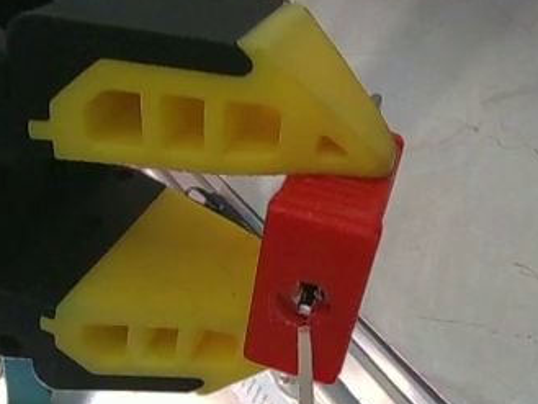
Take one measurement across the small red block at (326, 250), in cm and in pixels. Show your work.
True span ≈ 2.0 cm
Edge pixels: (264, 234), (372, 262)
Span in the image = √((372 - 264)² + (262 - 234)²) = 112 px
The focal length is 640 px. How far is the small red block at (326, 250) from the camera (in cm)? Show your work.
Distance from the camera = focal length × true span / span in the image = 640 × 2.0 / 112 = 11.4 cm
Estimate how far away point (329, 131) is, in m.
0.12
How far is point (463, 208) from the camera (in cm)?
40.5
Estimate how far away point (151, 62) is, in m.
0.11
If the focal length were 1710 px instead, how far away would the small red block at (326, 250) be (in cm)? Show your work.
Distance from the camera = focal length × true span / span in the image = 1710 × 2.0 / 112 = 30.5 cm
